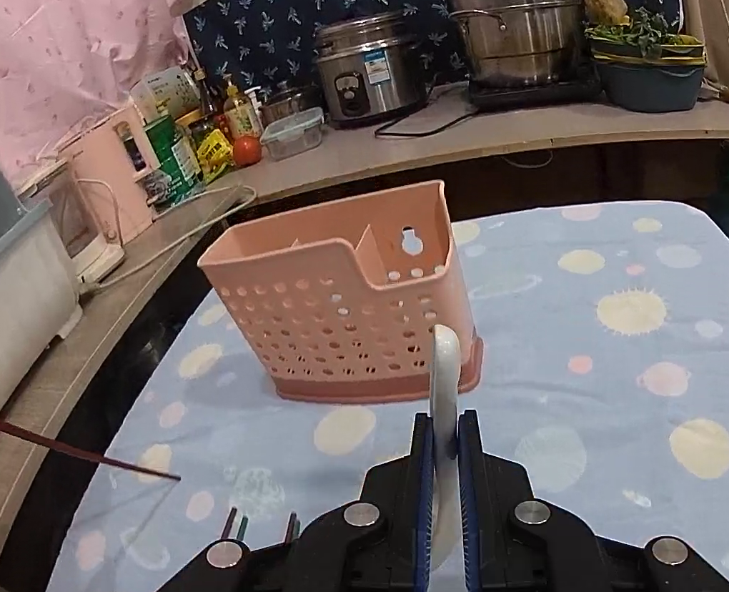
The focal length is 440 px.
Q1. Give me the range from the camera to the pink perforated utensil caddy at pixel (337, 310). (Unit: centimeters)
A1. 30.6 centimeters

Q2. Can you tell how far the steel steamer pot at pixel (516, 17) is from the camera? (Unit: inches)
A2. 27.4 inches

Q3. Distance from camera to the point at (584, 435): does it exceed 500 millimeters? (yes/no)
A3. No

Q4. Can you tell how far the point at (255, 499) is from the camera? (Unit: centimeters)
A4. 31.0 centimeters

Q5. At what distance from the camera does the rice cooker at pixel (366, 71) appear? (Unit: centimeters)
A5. 91.0 centimeters

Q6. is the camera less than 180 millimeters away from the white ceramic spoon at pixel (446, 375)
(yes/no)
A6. Yes

